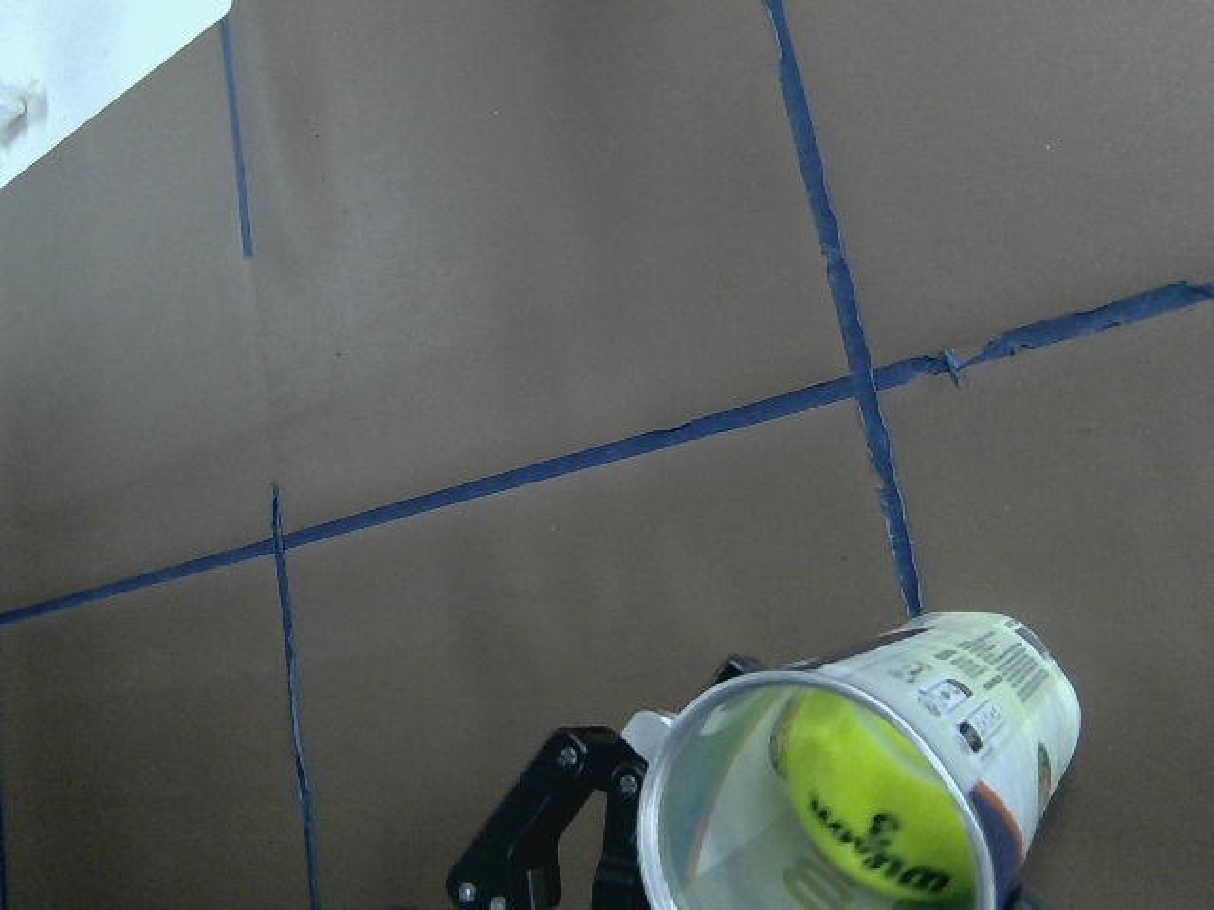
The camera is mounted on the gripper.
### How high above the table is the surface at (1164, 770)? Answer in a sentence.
Its height is 0.0 cm.

